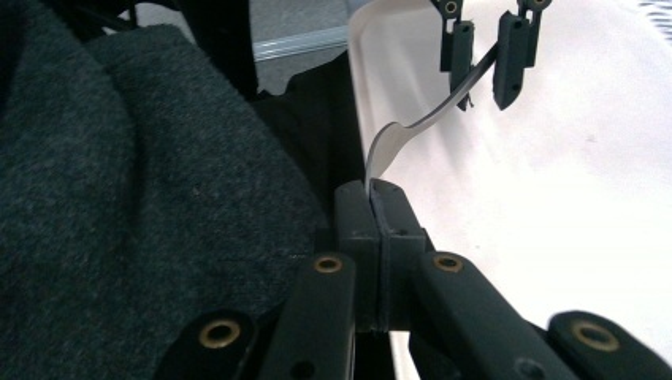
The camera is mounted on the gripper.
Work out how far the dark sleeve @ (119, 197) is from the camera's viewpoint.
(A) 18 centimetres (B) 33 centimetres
(A)
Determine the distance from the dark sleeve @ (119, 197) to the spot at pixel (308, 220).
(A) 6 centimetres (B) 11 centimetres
(B)
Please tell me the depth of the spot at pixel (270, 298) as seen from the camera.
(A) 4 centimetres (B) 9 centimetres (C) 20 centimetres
(C)
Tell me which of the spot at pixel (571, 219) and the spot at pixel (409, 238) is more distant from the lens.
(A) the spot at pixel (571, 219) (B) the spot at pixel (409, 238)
(A)
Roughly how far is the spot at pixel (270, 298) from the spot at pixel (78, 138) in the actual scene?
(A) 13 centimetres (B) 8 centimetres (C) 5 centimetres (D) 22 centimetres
(A)
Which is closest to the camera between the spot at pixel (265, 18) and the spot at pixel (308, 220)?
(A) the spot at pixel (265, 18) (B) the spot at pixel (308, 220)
(B)
